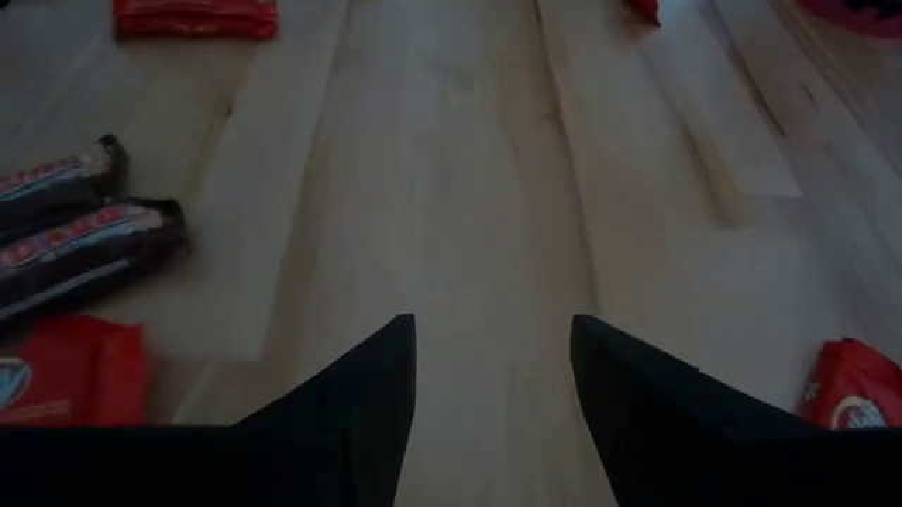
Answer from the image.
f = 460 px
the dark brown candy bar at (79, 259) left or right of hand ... left
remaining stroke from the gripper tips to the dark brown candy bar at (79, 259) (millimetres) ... 59
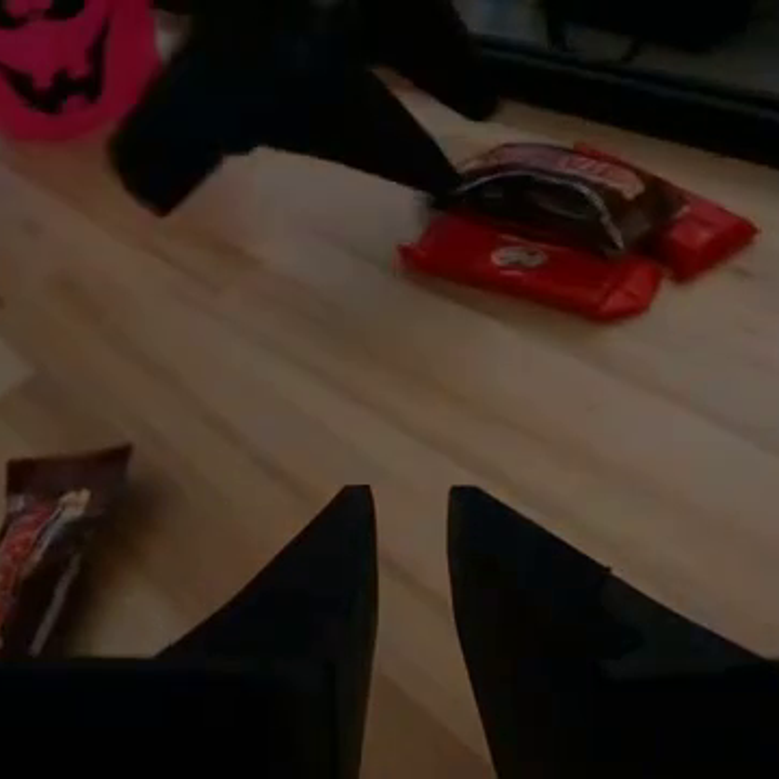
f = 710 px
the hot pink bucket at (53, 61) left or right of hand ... left
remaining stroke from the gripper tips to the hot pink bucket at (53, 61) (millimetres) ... 322
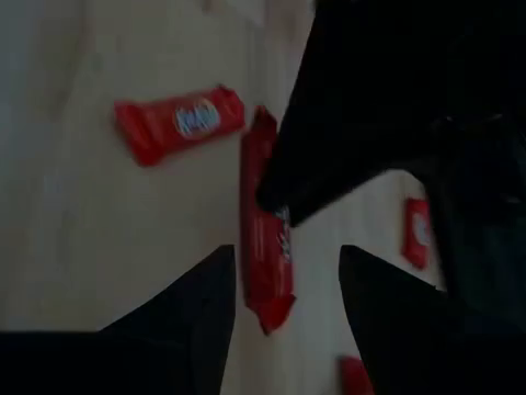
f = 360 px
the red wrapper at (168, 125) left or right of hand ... left
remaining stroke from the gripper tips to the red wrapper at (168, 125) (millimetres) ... 112
